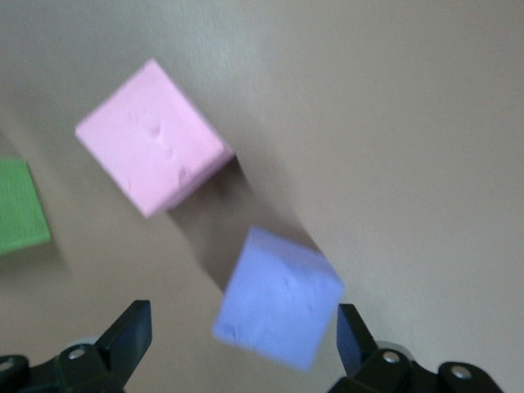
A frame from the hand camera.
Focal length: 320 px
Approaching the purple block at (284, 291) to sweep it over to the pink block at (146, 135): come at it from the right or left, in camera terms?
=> right
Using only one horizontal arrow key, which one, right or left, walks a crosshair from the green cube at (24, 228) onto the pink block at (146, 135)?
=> right
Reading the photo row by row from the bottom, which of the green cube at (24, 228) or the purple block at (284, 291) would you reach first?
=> the purple block
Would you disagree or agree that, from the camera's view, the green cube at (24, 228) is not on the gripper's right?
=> agree
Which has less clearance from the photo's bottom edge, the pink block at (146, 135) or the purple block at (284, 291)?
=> the purple block
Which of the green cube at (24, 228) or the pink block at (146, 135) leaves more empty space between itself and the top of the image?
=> the green cube
